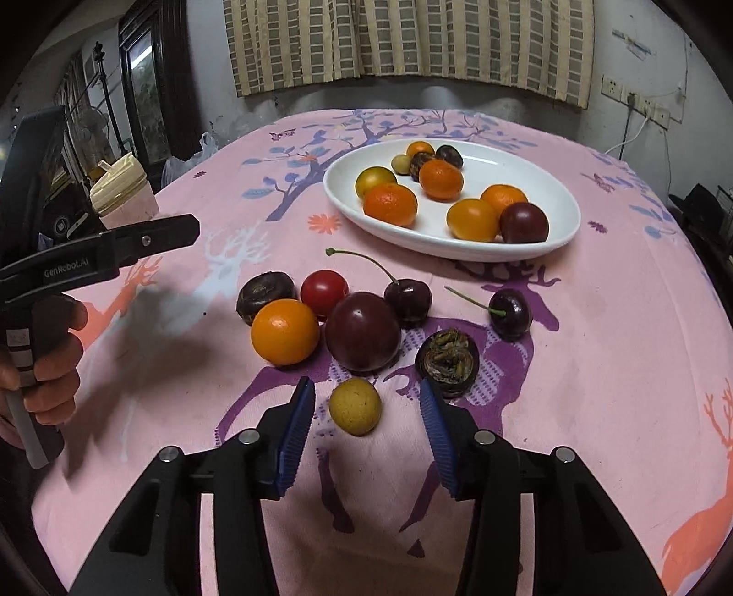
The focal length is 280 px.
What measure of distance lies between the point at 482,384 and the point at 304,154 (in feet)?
1.341

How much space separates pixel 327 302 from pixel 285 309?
0.028m

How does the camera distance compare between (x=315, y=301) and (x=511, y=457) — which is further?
(x=315, y=301)

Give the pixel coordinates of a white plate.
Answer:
(564,229)

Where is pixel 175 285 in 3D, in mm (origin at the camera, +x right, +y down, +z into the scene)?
(-179, -25, 217)

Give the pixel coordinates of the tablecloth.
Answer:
[619, 321]

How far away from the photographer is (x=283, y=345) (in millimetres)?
145

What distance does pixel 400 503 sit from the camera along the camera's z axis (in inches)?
4.24

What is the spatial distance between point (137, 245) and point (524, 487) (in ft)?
0.595

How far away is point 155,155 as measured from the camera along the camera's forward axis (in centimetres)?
114.1

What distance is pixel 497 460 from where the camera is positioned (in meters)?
0.064

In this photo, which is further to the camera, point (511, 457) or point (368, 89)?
point (368, 89)

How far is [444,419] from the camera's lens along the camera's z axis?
3.48 inches

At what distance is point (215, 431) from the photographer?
134 mm

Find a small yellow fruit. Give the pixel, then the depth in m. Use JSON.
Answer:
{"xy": [355, 406], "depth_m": 0.122}

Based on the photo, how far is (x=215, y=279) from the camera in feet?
0.711

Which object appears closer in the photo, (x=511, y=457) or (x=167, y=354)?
(x=511, y=457)

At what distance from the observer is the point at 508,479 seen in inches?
2.23

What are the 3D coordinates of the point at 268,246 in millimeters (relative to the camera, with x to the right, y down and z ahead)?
(-88, -59, 236)

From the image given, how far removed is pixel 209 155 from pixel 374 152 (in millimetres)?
1129
